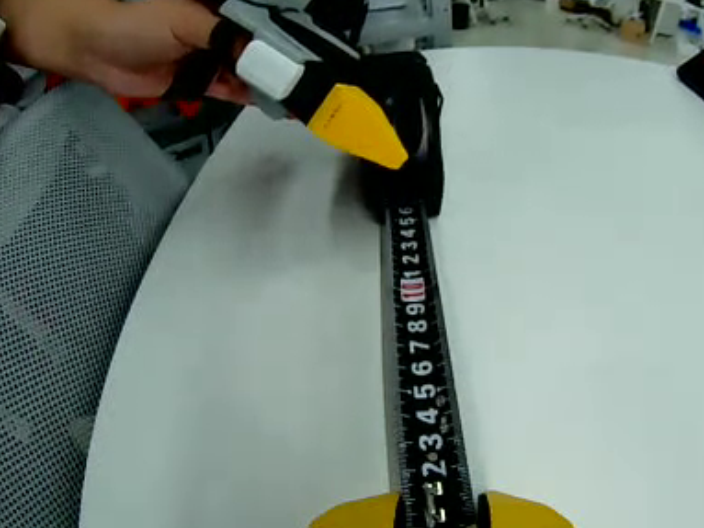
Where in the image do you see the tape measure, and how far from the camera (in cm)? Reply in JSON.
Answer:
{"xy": [405, 109], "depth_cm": 19.3}

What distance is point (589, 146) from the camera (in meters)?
0.253

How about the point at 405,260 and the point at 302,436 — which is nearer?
the point at 302,436

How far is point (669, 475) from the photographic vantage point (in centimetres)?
9.7

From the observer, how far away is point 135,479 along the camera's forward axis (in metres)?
0.148

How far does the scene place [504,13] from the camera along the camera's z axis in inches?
131.83

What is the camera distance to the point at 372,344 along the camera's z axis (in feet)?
0.567

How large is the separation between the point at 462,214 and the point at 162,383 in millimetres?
193

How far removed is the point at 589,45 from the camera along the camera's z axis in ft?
8.487

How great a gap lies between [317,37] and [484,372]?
0.229 m

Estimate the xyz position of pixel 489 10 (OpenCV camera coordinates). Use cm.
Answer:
(132.1, -286.9, 346.6)

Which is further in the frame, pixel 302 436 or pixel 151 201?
pixel 151 201

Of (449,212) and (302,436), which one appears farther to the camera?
(449,212)

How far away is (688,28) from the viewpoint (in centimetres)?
255.1

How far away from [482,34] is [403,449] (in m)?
3.689

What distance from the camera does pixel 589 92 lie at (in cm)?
32.5

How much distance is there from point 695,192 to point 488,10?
4.436 m

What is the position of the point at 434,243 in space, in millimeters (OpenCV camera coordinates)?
(45, -11, 209)
